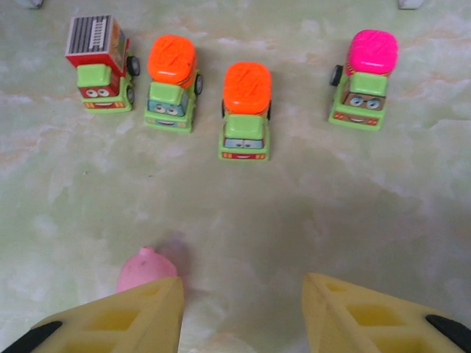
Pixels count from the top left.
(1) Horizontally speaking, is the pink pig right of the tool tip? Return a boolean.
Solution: false
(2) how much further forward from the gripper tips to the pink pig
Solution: Measured along the approach axis, the fingertips are short of the pink pig by 3.9 centimetres.
